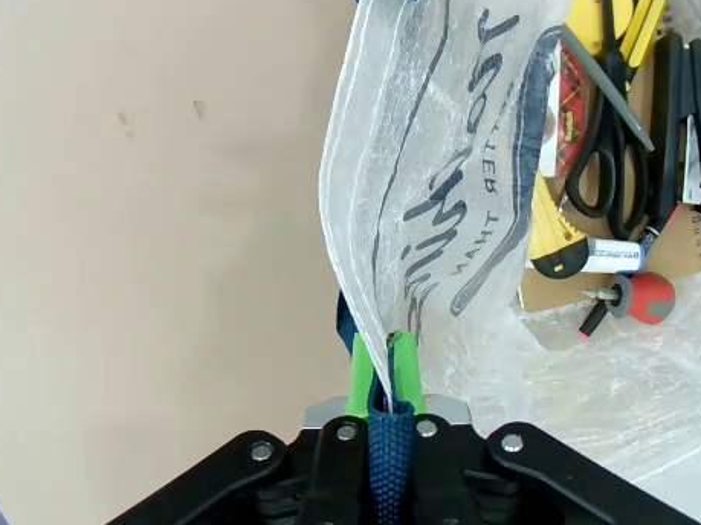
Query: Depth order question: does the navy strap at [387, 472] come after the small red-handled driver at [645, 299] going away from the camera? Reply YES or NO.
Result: NO
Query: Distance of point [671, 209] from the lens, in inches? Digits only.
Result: 12.0
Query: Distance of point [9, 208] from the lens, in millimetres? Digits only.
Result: 383
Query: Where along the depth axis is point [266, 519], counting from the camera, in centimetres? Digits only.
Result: 10.5
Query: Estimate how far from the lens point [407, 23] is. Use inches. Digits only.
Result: 4.7
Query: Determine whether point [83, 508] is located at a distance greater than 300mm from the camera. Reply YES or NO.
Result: YES
